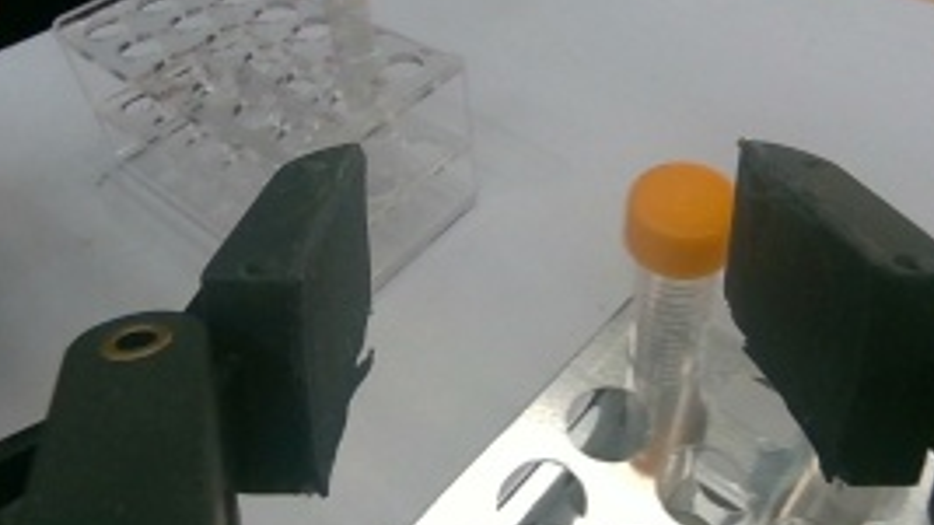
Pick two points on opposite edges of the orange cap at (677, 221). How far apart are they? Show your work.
Physical size ~ 2.1 cm
Opposite edges: (671, 274), (685, 163)
Size in the image = sqrt((685 - 671)**2 + (274 - 163)**2) = 112 px
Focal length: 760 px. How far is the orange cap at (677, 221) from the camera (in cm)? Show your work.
Depth = focal length * physical size / size in the image = 760 * 2.1 / 112 = 14.2 cm
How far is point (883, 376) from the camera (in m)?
0.077
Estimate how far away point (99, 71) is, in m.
0.330
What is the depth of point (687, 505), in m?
0.153
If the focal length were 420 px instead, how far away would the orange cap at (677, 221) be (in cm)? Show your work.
Depth = focal length * physical size / size in the image = 420 * 2.1 / 112 = 7.9 cm
